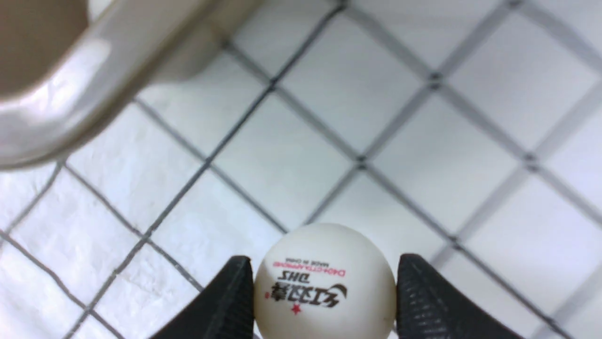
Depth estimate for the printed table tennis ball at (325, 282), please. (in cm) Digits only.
10.5
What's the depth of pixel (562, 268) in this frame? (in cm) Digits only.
15.2
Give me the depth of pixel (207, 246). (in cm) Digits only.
16.5
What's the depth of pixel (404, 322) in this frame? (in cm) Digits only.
10.8
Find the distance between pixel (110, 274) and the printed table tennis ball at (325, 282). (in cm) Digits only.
10.5
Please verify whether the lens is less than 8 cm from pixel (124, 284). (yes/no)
no
